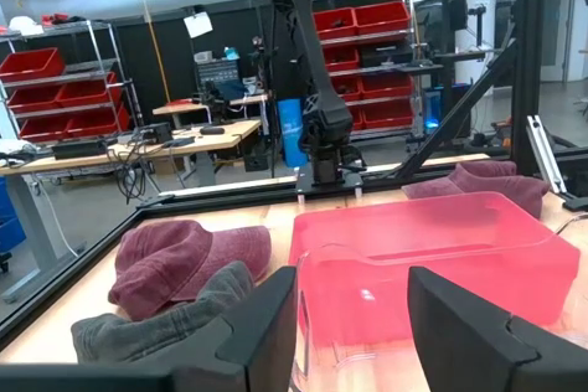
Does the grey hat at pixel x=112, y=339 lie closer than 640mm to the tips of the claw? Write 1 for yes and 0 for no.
1
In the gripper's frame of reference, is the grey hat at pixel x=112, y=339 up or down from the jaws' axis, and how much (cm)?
Shift 16.1cm down.
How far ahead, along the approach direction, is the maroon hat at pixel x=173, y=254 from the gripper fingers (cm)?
Close to 31.6cm.
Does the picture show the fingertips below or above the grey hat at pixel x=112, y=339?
In the picture, the fingertips are above the grey hat at pixel x=112, y=339.
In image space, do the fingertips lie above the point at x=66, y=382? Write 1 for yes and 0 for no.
1.
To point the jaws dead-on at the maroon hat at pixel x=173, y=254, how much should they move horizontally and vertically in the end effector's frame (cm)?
It's 17.7cm to the left and 14.1cm down.
